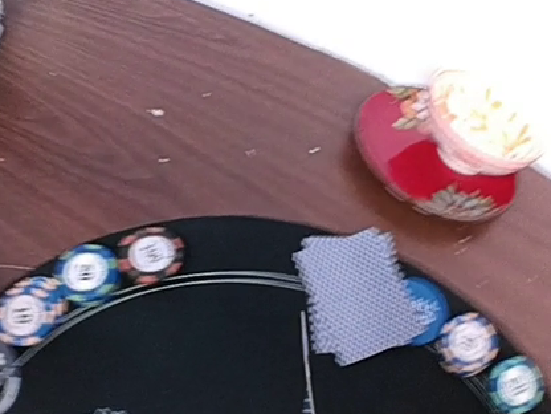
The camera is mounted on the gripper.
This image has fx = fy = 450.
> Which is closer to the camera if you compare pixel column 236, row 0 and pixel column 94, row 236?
Pixel column 94, row 236.
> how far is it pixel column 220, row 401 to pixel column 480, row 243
9.4 inches.
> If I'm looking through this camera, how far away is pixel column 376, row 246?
12.3 inches.
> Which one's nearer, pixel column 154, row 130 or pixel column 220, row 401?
Pixel column 220, row 401.
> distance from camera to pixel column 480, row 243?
13.5 inches.
